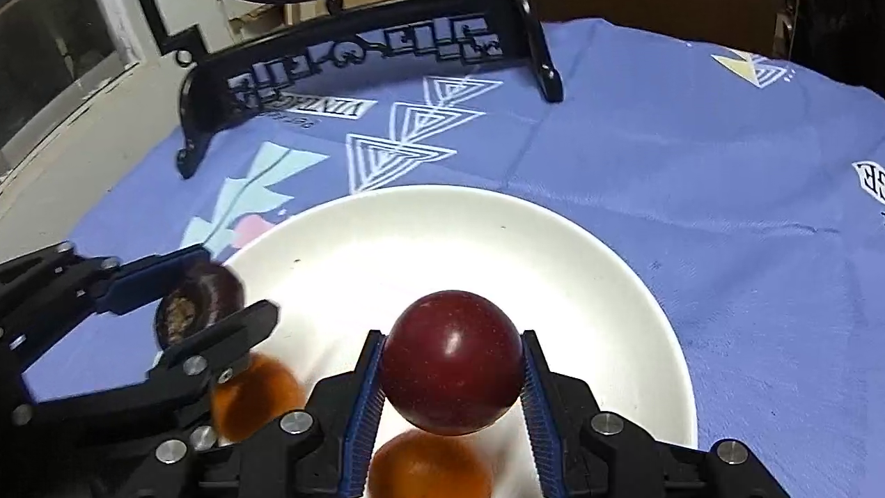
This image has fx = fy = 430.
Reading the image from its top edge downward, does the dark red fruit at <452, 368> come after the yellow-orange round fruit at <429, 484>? no
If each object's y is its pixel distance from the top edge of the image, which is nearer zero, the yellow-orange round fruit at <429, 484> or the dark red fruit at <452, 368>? the dark red fruit
